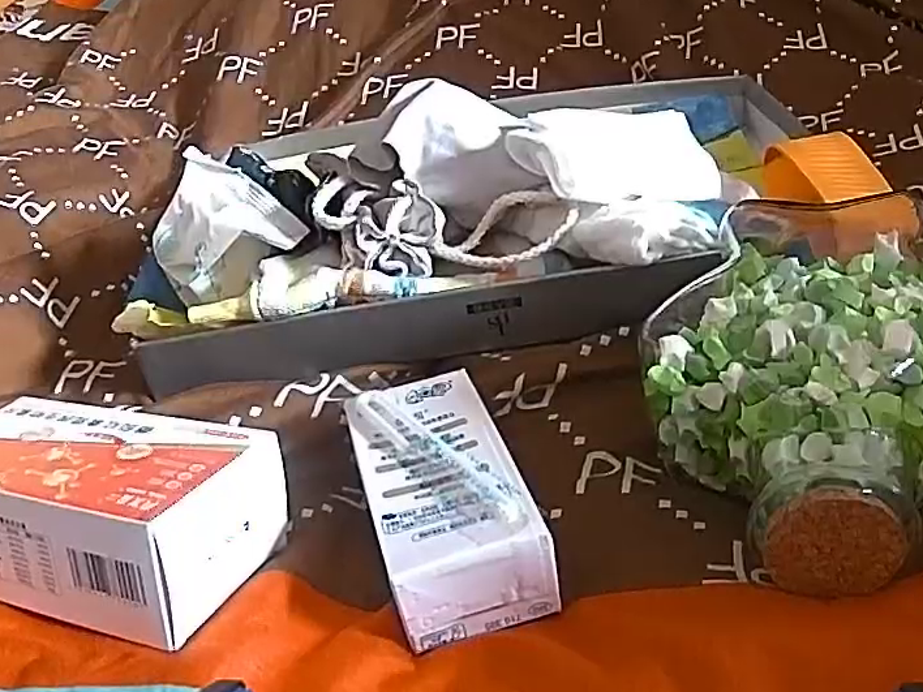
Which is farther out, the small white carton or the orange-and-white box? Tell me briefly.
The small white carton is further away.
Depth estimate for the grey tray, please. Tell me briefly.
413 mm, roughly.
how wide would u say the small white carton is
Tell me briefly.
52 mm, roughly.
